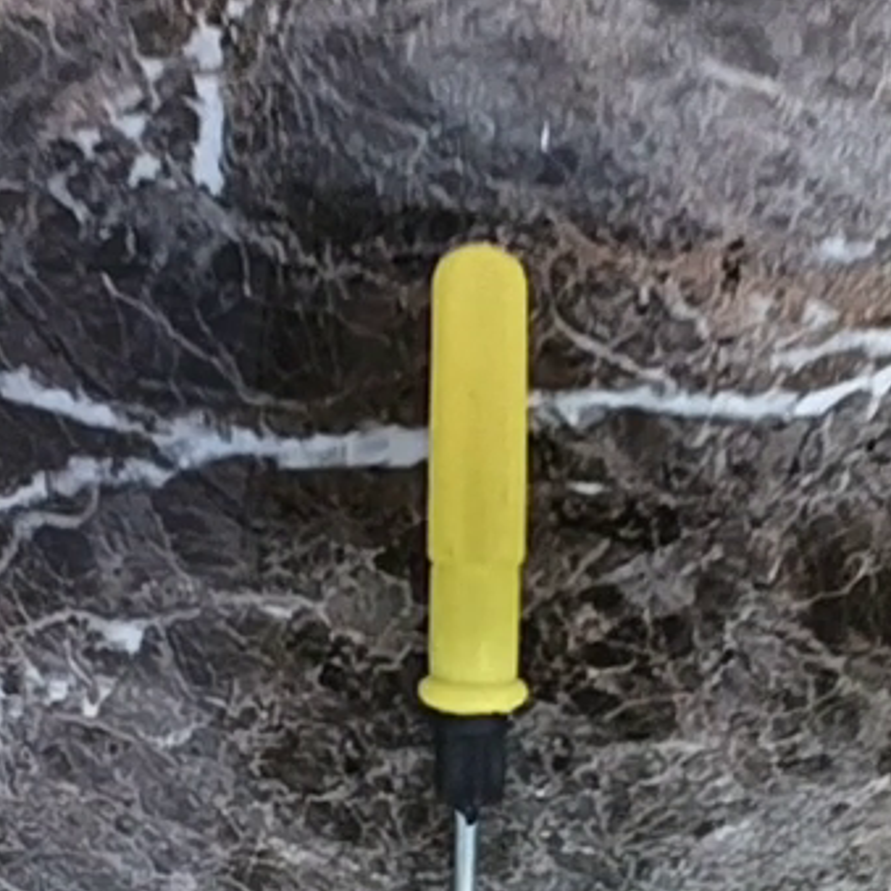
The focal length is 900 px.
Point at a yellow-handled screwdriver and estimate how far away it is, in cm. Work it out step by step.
Pixel: (479, 290)
Edge pixels: (429, 613), (519, 613)
Apparent size = 519 - 429 = 90 px
Physical size ≈ 1.5 cm
Distance from the camera = focal length × physical size / apparent size = 900 × 1.5 / 90 = 15.0 cm
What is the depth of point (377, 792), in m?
0.17
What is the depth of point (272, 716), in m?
0.17
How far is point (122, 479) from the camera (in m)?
0.17
